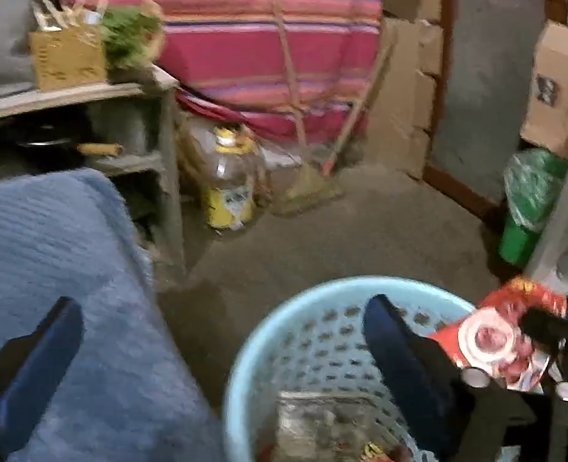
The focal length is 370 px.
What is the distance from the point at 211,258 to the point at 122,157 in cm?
42.6

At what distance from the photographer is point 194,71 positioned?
1122mm

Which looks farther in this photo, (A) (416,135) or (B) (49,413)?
(A) (416,135)

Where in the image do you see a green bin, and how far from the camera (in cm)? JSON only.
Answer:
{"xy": [529, 202], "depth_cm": 82.8}

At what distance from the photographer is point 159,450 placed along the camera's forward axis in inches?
7.08

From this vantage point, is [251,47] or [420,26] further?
[420,26]

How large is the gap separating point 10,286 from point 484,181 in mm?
1582

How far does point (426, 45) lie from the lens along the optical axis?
137.8cm

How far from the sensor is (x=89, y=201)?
39.2cm

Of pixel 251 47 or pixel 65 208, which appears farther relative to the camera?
pixel 251 47

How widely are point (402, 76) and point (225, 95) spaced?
82.0cm

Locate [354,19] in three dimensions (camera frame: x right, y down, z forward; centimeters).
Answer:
(31.1, -82.6, 130.2)

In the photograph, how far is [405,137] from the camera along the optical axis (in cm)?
162.2

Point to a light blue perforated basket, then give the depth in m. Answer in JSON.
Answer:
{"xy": [257, 360], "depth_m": 0.242}

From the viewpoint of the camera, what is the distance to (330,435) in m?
0.31

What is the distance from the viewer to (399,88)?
1.53 m

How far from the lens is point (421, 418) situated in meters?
0.08

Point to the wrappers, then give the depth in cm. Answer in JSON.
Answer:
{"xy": [493, 335], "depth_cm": 19.6}

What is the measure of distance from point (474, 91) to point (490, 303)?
4.553 feet

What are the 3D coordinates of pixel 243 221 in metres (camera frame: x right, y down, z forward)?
(-0.129, -0.032, 1.182)
